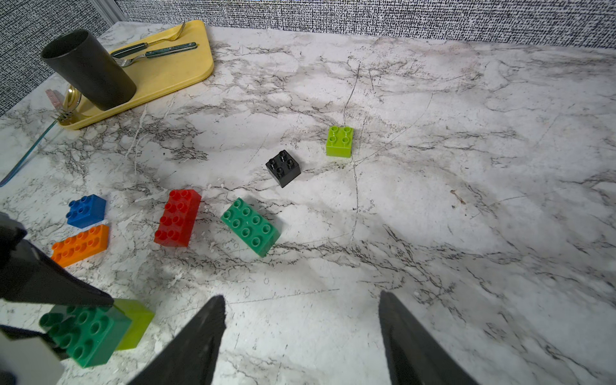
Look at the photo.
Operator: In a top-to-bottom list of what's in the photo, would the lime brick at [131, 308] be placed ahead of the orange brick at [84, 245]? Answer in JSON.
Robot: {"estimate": "no"}
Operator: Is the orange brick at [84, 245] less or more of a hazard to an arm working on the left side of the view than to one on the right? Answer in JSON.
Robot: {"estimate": "more"}
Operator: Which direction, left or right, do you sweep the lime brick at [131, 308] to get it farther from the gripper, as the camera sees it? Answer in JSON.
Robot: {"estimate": "left"}
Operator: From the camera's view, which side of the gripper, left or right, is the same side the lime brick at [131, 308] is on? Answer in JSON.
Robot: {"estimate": "left"}
